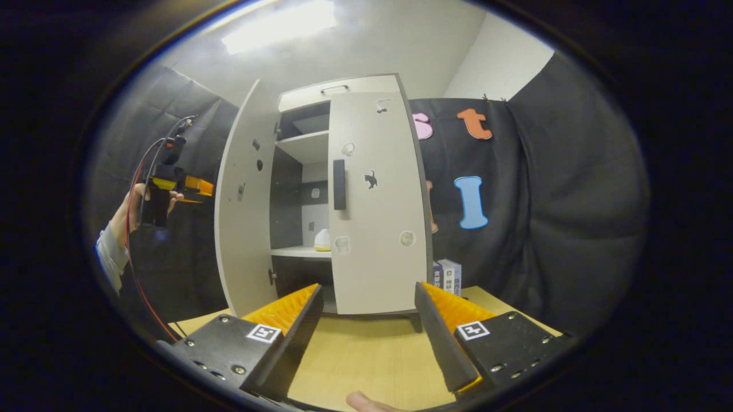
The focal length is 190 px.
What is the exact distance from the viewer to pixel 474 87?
1280 mm

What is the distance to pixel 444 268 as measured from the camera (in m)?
0.541

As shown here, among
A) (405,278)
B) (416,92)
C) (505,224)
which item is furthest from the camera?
(416,92)

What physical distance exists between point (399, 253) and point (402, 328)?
0.336m

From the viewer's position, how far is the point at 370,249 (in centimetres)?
46.1

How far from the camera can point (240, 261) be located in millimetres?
401

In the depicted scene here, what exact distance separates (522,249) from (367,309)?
104.1 centimetres

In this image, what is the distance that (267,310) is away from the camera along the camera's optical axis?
0.091 metres

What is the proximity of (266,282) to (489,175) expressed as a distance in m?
1.236

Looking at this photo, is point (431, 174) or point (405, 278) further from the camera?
point (431, 174)

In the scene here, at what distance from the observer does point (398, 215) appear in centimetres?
48.5

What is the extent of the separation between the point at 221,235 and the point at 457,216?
1036 millimetres

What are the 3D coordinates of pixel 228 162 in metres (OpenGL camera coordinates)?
(-0.371, 0.144, -0.372)

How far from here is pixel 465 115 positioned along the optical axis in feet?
3.161

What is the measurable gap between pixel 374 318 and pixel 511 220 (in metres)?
0.955

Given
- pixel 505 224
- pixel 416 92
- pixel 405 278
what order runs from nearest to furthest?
pixel 405 278 < pixel 505 224 < pixel 416 92

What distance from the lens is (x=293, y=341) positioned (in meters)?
0.069

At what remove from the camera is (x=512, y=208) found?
33.34 inches

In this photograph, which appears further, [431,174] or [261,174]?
[431,174]

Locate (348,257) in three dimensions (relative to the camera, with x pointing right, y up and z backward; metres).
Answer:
(-0.049, -0.135, -0.450)

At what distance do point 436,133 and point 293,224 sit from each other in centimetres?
100.8

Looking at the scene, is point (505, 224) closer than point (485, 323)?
No

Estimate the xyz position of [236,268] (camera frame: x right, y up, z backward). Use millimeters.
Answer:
(-353, -178, -380)
